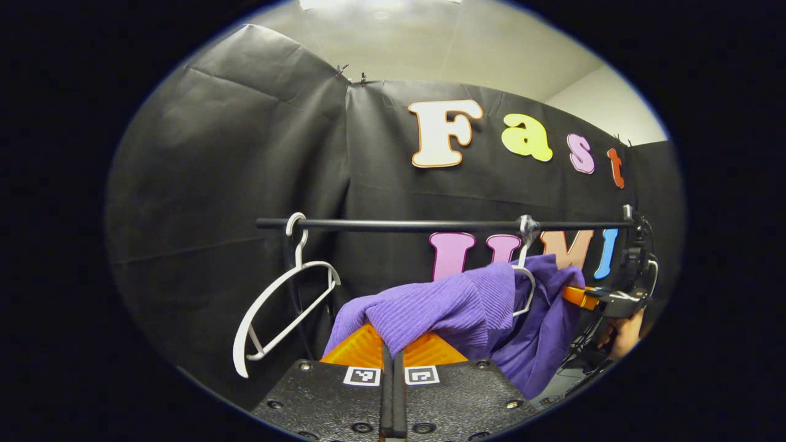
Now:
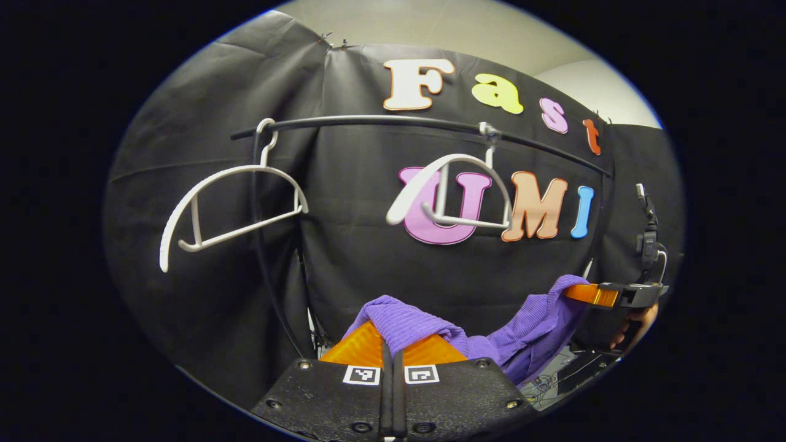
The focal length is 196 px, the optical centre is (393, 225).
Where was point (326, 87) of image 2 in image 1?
[350, 137]
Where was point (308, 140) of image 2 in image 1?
[336, 202]
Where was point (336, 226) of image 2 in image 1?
[366, 288]
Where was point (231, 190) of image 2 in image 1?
[260, 267]
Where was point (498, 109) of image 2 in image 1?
[529, 158]
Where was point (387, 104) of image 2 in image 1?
[415, 160]
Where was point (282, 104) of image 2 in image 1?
[306, 164]
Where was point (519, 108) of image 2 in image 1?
[549, 153]
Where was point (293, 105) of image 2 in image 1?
[318, 165]
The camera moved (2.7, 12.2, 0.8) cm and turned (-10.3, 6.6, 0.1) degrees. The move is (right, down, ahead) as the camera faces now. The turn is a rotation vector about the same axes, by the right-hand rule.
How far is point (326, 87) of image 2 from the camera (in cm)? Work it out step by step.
In image 1: (350, 137)
Lens distortion: too large to triangulate
Depth by eye ≈ 52.6 cm
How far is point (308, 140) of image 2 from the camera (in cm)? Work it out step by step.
In image 1: (336, 202)
Lens distortion: too large to triangulate
Depth by eye ≈ 50.7 cm
